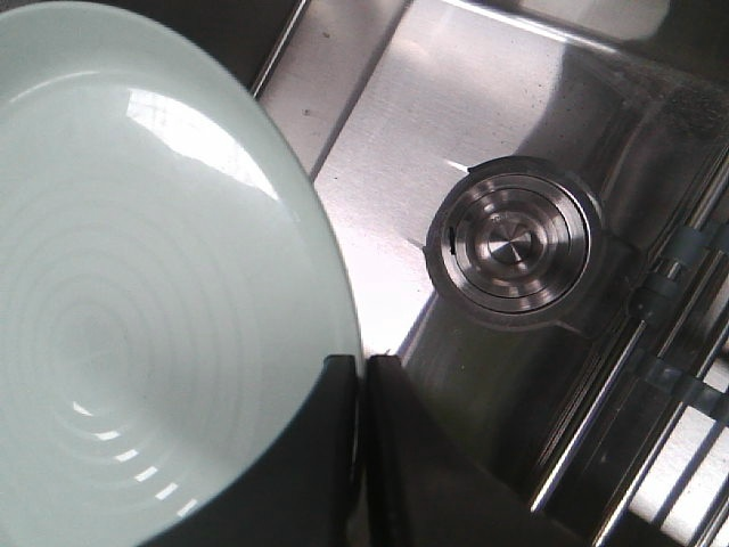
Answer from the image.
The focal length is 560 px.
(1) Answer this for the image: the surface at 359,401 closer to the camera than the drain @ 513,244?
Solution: Yes.
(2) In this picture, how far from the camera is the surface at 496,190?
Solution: 18.0 inches.
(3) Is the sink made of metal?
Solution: Yes, it looks metal.
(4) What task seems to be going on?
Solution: A gripper seems to be handling a plate over a sink, perhaps to wash it or put it in a rack.
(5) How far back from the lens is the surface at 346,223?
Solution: 19.7 inches.
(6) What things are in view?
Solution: A pale round plate, a metal sink with a round fitting, a rack of metal rods and dark gripper fingers.
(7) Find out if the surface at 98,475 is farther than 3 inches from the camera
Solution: Yes.
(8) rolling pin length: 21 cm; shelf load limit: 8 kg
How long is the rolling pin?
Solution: 21 cm
